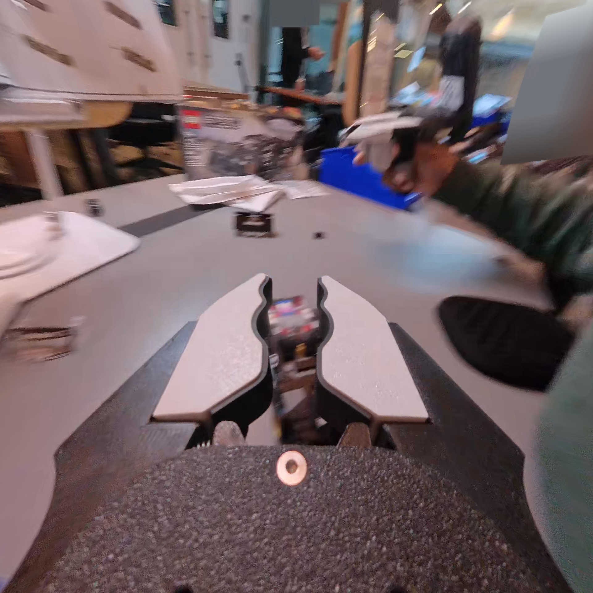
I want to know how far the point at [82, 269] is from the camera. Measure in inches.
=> 11.6
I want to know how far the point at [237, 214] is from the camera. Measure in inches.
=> 15.8
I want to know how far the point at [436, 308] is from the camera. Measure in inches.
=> 13.6
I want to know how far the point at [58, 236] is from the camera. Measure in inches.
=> 13.1
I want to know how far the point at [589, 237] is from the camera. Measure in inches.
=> 13.3
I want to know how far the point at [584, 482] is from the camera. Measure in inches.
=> 6.9
